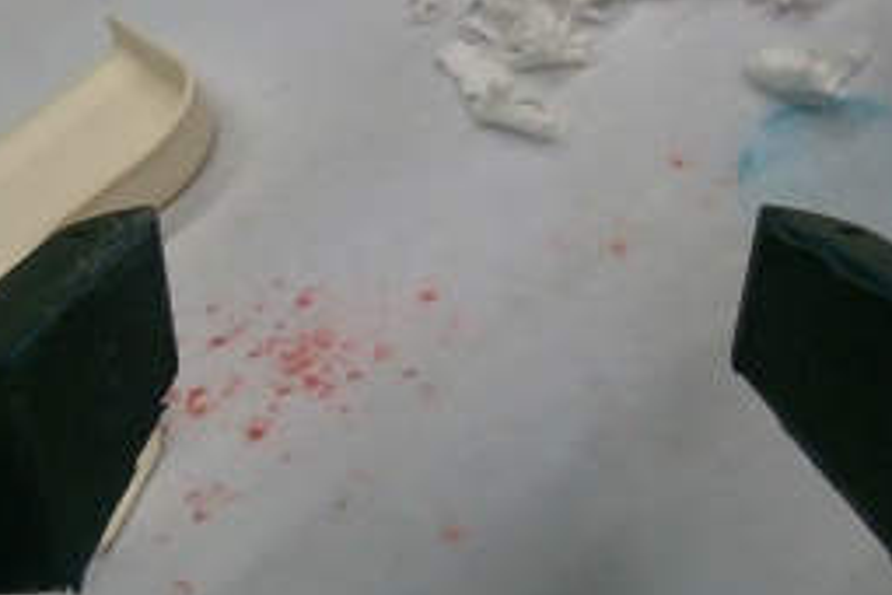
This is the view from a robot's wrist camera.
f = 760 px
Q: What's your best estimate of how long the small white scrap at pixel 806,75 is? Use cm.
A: 2.4 centimeters
